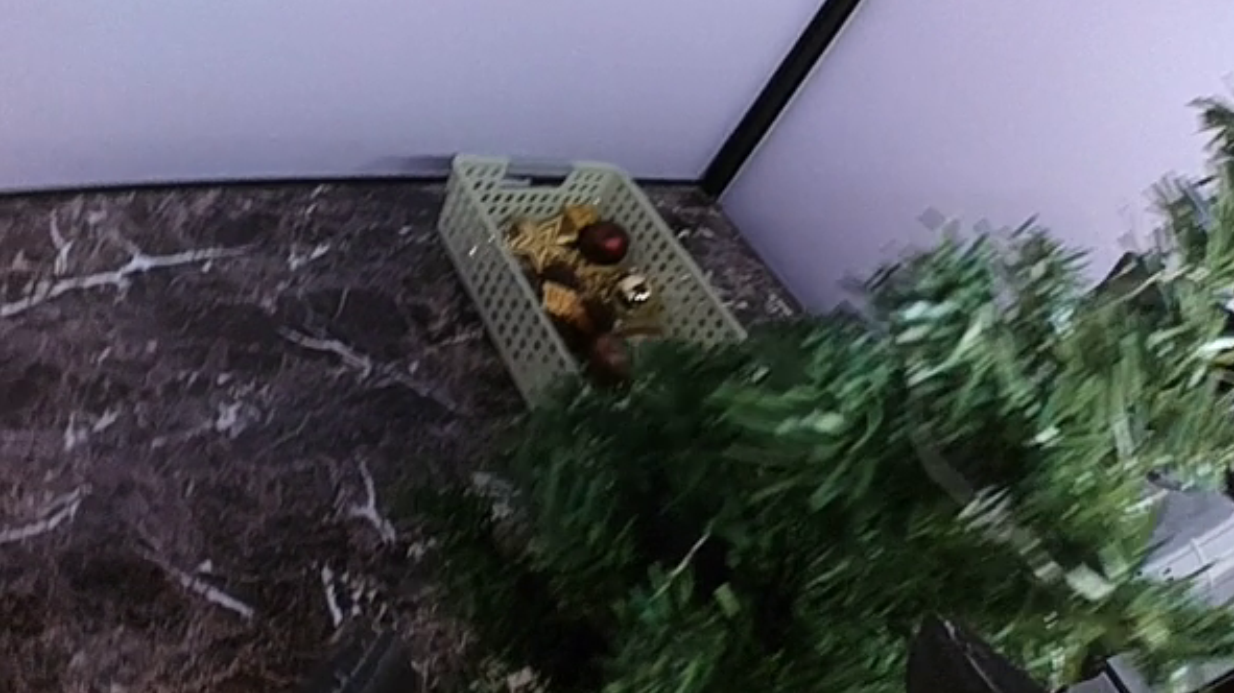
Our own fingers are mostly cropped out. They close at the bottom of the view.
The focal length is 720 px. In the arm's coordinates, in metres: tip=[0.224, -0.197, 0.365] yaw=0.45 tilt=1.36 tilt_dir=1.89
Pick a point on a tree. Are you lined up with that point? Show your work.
Tree: pixel (982, 418)
Where the gripper would land if lowered vertically: below the image
Offset right in the image ≈ 0.069 m
Offset up in the image ≈ 0.057 m
Image right, in the arm's axes = (cos(yaw), sin(yaw)) = (cos(0.45), sin(0.45)) = (0.900, 0.435)
Image up, in the arm's axes = (-sin(yaw), cos(yaw)) = (-0.435, 0.900)
Move = offset right × image right + offset up × image up = 0.069 × (0.900, 0.435) + 0.057 × (-0.435, 0.900) = (0.037, 0.081) m
Goal = tip + move = (0.224, -0.197) + (0.037, 0.081) = (0.261, -0.116) m
Length of the move = √(0.037² + 0.081²) = 0.089 m
Lined up (within 0.02 m)? 0.089 ≥ 0.02, so no
